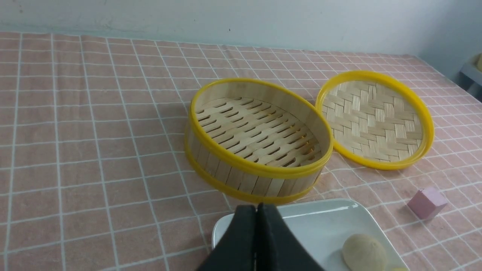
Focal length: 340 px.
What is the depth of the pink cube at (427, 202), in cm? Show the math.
Physical size ≈ 4.8 cm
Edges: (416, 214), (438, 191)
Size in the image = sqrt((438 - 416)^2 + (214 - 191)^2) = 32 px
Depth = focal length * physical size / size in the image = 340 * 4.8 / 32 = 51.0 cm
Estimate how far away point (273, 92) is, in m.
0.59
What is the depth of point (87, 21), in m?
0.67
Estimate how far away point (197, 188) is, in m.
0.46
